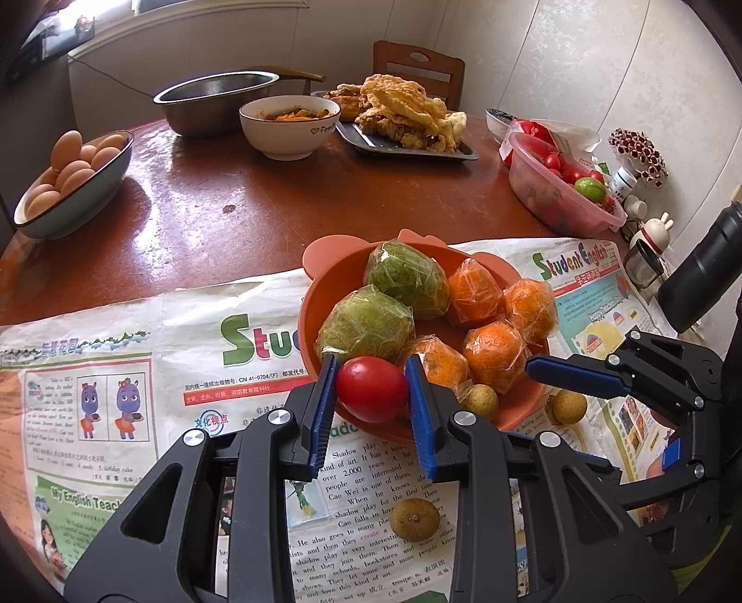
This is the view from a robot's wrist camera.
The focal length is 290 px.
> Which is at less depth: the orange bowl @ (336, 260) or the red tomato @ (372, 388)?
A: the orange bowl
B: the red tomato
B
> Does the red tomato @ (372, 388) fit in 0.6 inches of space side to side?
A: No
B: Yes
A
> Which one is closer to the lens, the newspaper @ (209, 371) or the green fruit @ (588, 187), in this image?
A: the green fruit
B: the newspaper
B
